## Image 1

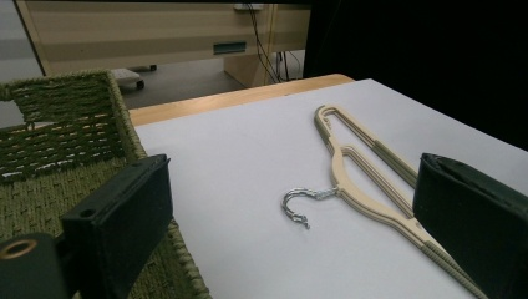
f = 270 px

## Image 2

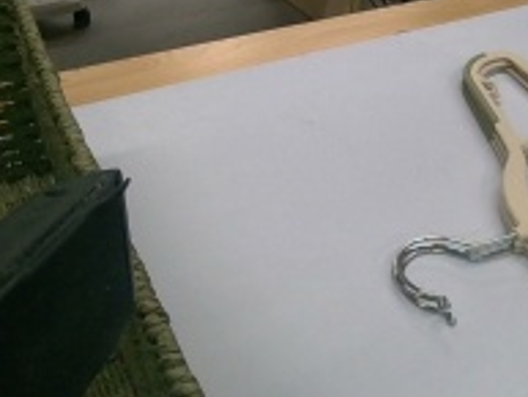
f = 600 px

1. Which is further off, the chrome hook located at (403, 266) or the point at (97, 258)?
the chrome hook located at (403, 266)
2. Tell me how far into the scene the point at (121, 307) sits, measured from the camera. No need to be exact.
9 cm
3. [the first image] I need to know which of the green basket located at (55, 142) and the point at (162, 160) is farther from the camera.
the green basket located at (55, 142)
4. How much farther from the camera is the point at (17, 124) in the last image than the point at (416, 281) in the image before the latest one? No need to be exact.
10 cm
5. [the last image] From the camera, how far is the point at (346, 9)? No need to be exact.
180 cm
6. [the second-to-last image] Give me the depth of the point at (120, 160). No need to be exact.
35 cm
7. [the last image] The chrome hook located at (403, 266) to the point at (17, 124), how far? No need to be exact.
24 cm
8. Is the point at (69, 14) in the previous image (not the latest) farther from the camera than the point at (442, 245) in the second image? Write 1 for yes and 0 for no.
1
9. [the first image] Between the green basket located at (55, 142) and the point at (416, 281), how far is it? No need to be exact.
42 cm
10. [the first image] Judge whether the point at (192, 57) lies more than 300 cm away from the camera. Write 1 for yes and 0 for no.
0
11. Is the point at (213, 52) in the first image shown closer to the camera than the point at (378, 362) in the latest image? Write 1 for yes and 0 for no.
0
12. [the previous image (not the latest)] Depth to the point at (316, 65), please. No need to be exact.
156 cm
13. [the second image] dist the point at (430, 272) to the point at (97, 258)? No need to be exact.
27 cm
